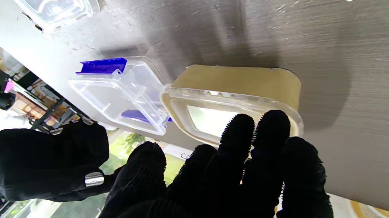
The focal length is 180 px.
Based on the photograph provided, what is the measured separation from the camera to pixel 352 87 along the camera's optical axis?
158 mm

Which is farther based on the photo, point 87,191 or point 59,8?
point 59,8

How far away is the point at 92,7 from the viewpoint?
23.7 centimetres

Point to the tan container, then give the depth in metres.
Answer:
[240, 82], 0.178 metres

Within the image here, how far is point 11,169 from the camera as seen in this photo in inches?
5.67

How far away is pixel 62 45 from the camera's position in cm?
39.9

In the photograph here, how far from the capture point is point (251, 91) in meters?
0.163

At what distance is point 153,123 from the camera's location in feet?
0.970

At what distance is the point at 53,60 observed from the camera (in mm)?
513

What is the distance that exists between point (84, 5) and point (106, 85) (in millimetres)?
106

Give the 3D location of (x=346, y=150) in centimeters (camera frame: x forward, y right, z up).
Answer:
(21.8, 19.3, -5.3)

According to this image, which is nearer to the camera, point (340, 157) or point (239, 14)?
point (239, 14)

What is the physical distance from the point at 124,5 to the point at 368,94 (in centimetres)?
27.0

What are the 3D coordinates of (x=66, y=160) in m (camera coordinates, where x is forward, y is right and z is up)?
(0.188, -0.140, -0.057)

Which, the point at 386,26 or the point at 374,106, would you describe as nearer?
the point at 386,26

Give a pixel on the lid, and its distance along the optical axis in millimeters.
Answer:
[215,115], 209 millimeters

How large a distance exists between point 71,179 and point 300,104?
0.247 m

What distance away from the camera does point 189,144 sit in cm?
50.5

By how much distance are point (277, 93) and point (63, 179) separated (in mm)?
204
